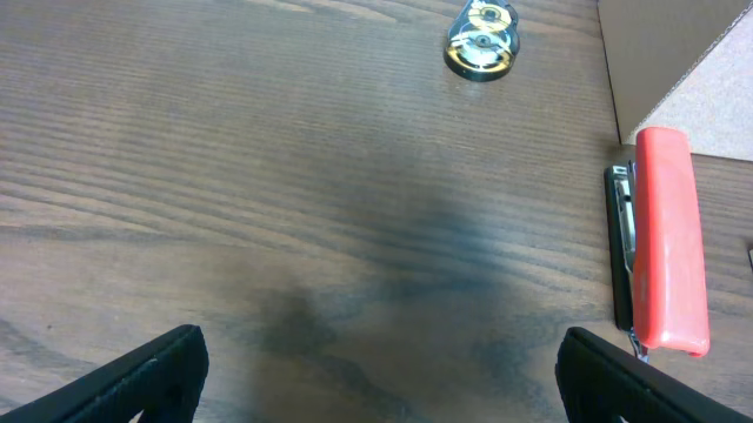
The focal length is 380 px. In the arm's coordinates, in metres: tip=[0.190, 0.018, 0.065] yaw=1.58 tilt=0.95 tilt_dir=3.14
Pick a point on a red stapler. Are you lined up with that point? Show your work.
Red stapler: pixel (652, 197)
Going straight down, the gripper lands at: (372, 375)
Offset right in the image ≈ 0.120 m
Offset up in the image ≈ 0.069 m
Image right, in the arm's axes = (cos(yaw), sin(yaw)) = (cos(1.58), sin(1.58)) = (-0.009, 1.000)
Image up, in the arm's axes = (-sin(yaw), cos(yaw)) = (-1.000, -0.009)
Move = offset right × image right + offset up × image up = 0.120 × (-0.009, 1.000) + 0.069 × (-1.000, -0.009) = (-0.070, 0.119) m
Target = tip + move = (0.190, 0.018) + (-0.070, 0.119) = (0.120, 0.137) m
Distance to move = √((-0.070)² + 0.119²) = 0.138 m
Lined up (within 0.02 m)? 0.138 ≥ 0.02, so no
